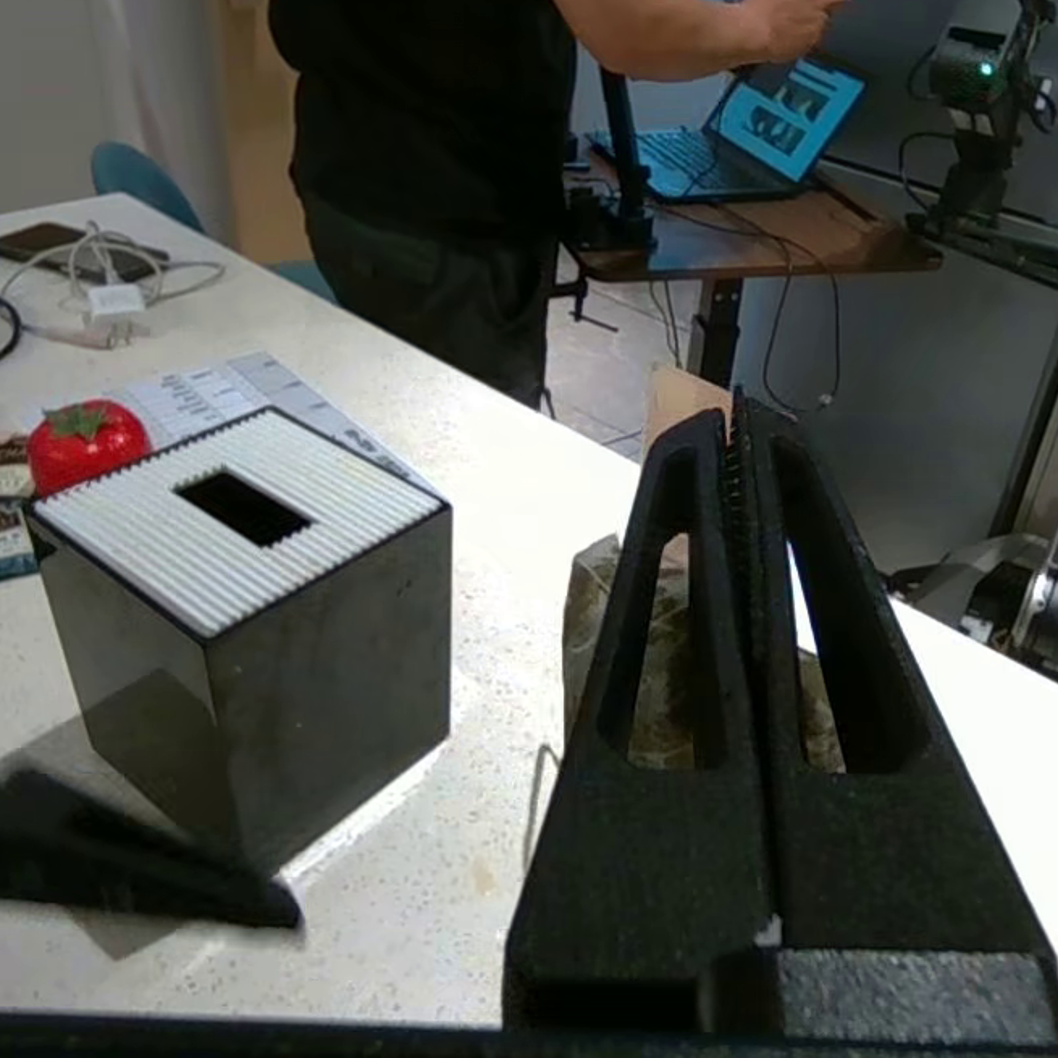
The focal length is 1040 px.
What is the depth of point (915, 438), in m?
1.815
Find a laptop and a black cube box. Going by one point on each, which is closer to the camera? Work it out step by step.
Laptop: at (738, 159), depth: about 165.0 cm
Black cube box: at (243, 559), depth: about 44.9 cm
Compare the depths: 44.9 < 165.0
Closer to the camera: black cube box
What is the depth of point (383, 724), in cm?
51.7
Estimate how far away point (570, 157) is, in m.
1.503
